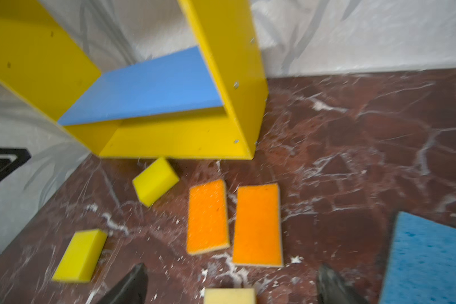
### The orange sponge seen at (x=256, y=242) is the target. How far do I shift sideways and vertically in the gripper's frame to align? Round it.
right by 4 cm / down by 13 cm

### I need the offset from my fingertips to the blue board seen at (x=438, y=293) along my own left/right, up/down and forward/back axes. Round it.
right by 21 cm / down by 11 cm / forward by 5 cm

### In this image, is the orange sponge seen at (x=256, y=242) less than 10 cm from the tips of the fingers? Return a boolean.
false

